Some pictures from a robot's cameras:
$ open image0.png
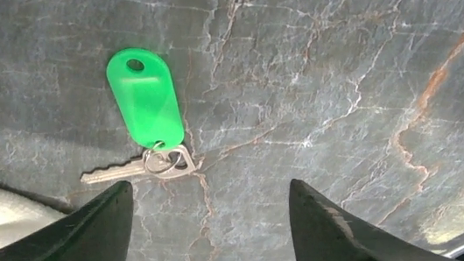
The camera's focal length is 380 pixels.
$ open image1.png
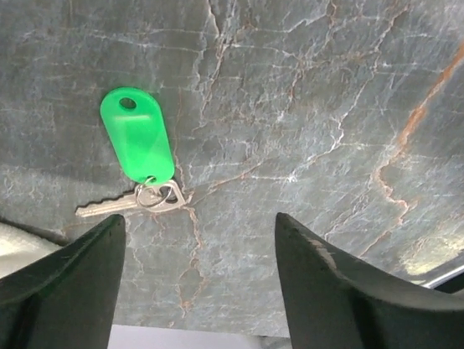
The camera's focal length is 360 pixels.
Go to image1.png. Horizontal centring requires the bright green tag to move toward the right.
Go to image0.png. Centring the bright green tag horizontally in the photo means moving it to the right.
